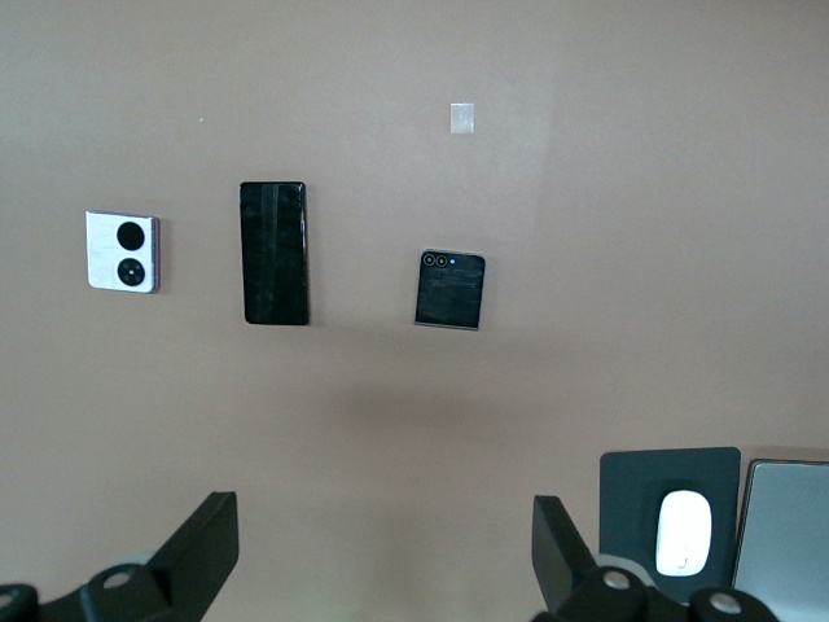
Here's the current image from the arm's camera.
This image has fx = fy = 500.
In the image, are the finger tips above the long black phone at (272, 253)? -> No.
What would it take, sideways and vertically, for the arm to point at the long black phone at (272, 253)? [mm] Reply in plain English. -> Needs 151 millimetres to the left and 97 millimetres up to point at the long black phone at (272, 253).
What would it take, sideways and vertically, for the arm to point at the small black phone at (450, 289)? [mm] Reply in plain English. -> Needs 44 millimetres to the right and 57 millimetres up to point at the small black phone at (450, 289).
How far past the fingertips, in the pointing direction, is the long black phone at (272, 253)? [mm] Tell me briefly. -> About 398 millimetres, forward only.
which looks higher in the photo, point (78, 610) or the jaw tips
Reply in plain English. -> The jaw tips are higher in the photo.
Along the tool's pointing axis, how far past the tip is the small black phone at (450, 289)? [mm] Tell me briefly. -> About 397 millimetres, forward only.
